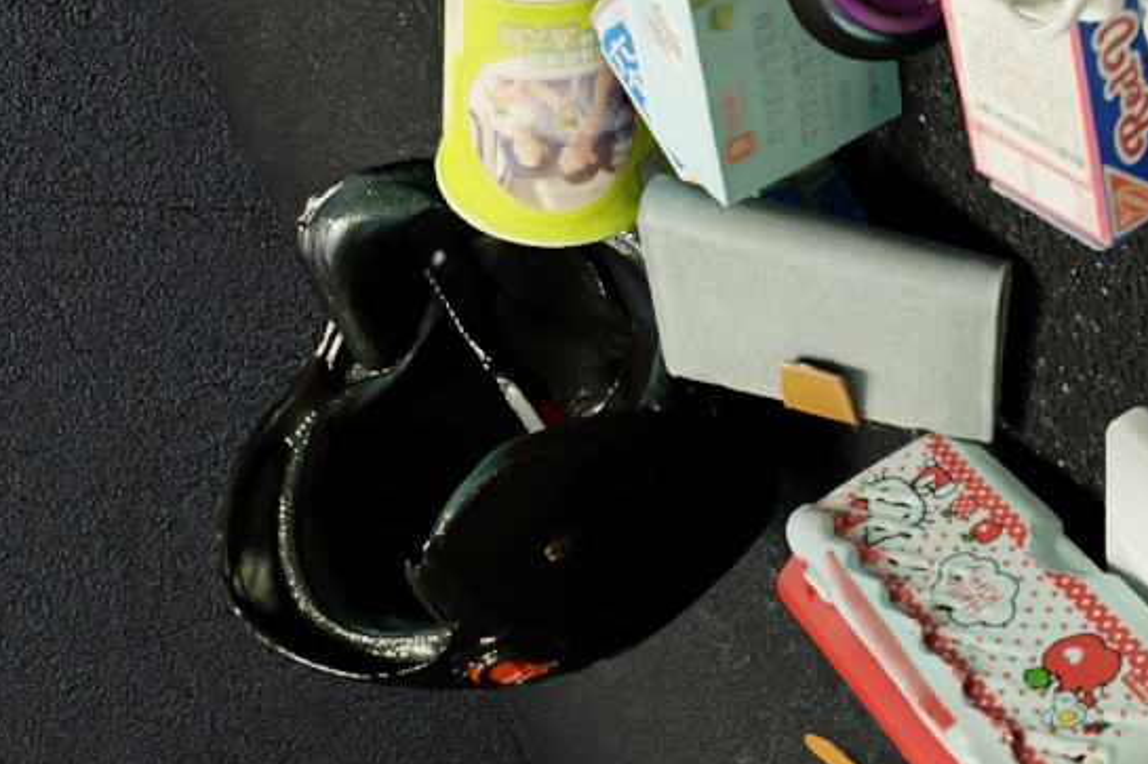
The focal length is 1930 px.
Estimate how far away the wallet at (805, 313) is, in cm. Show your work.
Endpoints: (642, 264), (1001, 356)
True size ~ 13.2 cm
Apparent size = sqrt((1001 - 642)**2 + (356 - 264)**2) = 371 px
Distance = focal length * true size / apparent size = 1930 * 13.2 / 371 = 68.7 cm
